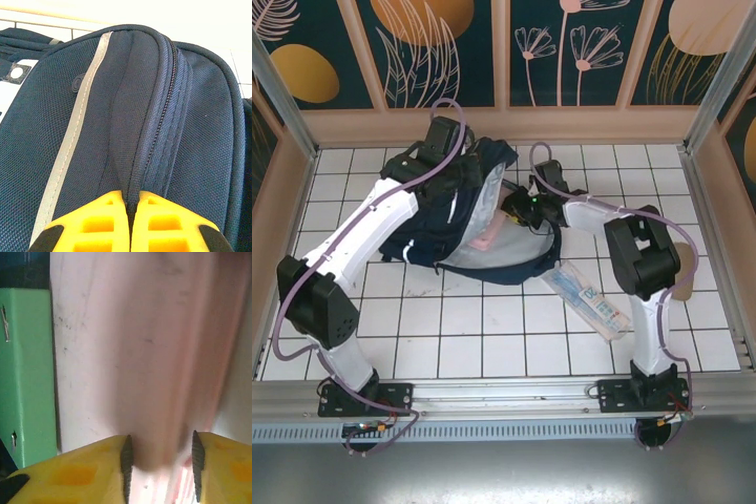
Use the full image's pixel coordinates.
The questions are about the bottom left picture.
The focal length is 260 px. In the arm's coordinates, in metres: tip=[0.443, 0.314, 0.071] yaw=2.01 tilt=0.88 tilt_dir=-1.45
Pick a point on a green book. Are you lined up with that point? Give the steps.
Green book: at (19, 374)
Going straight down, the gripper lands at: (162, 446)
Error right in the picture ≈ -0.067 m
Error up in the picture ≈ 0.018 m
Picture right, in the arm's axes = (cos(yaw), sin(yaw)) = (cos(2.01), sin(2.01)) = (-0.425, 0.905)
Picture up, in the arm's axes = (-sin(yaw), cos(yaw)) = (-0.905, -0.425)
Move = error right · picture right + error up · picture up = -0.067 · (-0.425, 0.905) + 0.018 · (-0.905, -0.425) = (0.012, -0.068) m
New position = tip + move = (0.443, 0.314) + (0.012, -0.068) = (0.455, 0.246) m
Length of the move = √(0.012² + (-0.068)²) = 0.069 m
Lined up (within 0.02 m)? 0.069 ≥ 0.02, so no
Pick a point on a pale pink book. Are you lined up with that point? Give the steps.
Pale pink book: at (137, 321)
Going straight down, the gripper lands at: (162, 446)
Error right in the picture ≈ -0.005 m
Error up in the picture ≈ 0.044 m
Picture right, in the arm's axes = (cos(yaw), sin(yaw)) = (cos(2.01), sin(2.01)) = (-0.425, 0.905)
Picture up, in the arm's axes = (-sin(yaw), cos(yaw)) = (-0.905, -0.425)
Move = error right · picture right + error up · picture up = -0.005 · (-0.425, 0.905) + 0.044 · (-0.905, -0.425) = (-0.038, -0.023) m
New position = tip + move = (0.443, 0.314) + (-0.038, -0.023) = (0.405, 0.291) m
Length of the move = √((-0.038)² + (-0.023)²) = 0.044 m
Lined up (within 0.02 m)? 0.044 ≥ 0.02, so no
